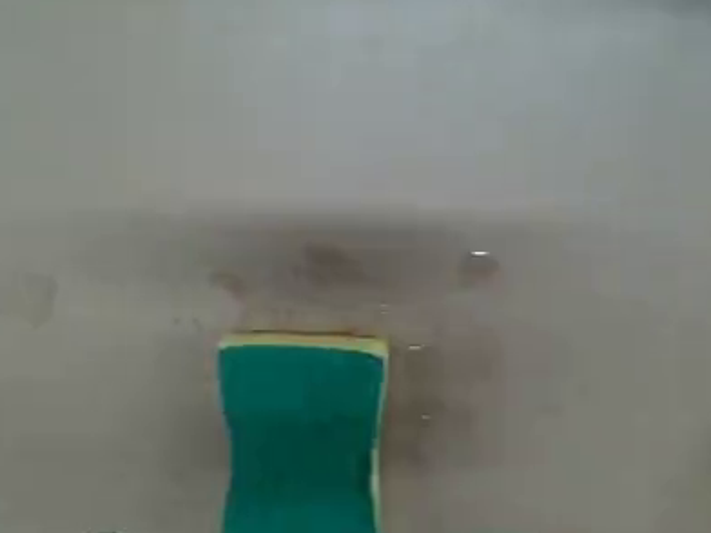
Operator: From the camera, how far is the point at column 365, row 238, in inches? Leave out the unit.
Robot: 11.7
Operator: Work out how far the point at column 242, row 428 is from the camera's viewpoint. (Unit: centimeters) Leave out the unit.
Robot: 28.4
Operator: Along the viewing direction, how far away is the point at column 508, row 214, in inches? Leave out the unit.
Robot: 11.6
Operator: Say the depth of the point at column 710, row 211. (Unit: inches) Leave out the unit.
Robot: 11.5
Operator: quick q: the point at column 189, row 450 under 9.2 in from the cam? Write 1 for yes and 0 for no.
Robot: 0
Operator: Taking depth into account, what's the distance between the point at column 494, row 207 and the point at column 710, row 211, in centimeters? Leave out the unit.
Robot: 9.0
